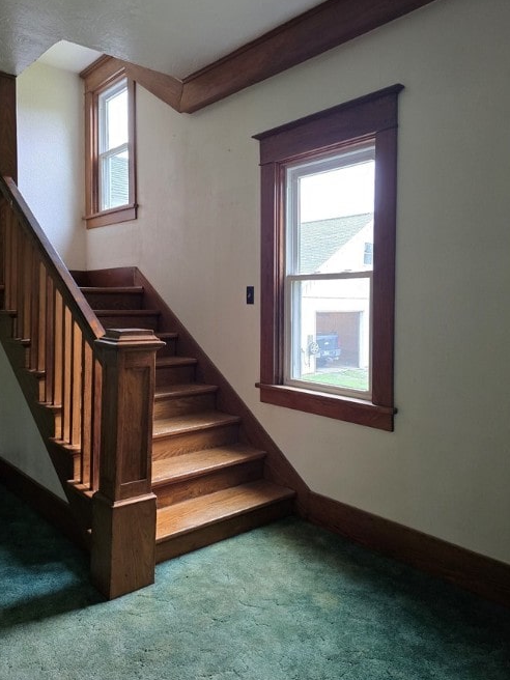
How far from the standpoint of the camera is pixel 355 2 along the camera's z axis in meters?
2.32

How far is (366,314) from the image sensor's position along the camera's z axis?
256 cm

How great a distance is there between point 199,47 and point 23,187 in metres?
2.31

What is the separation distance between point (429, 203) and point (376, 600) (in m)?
1.64

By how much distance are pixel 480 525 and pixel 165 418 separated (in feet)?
6.01

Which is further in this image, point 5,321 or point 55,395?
point 5,321

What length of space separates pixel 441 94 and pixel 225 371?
6.55ft

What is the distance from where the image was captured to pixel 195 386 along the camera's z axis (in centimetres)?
342

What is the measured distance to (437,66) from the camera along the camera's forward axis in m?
2.12

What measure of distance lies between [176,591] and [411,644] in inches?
36.0

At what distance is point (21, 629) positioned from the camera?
1.90 meters

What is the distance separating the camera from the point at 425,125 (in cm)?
218

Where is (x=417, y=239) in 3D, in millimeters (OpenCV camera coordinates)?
(715, -442, 2236)

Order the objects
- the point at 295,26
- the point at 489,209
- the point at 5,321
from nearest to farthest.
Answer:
the point at 489,209 → the point at 295,26 → the point at 5,321

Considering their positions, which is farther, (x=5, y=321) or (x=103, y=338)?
(x=5, y=321)

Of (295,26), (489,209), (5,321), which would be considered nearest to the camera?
(489,209)

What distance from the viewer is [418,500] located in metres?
2.30

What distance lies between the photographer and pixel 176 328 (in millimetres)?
3731

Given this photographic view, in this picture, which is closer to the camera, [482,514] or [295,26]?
[482,514]

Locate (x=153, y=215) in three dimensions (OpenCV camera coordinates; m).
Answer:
(-0.77, -0.95, 3.91)

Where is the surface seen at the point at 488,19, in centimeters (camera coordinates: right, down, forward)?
(92, -126, 194)

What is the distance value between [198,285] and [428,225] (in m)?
1.75

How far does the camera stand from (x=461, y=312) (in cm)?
210
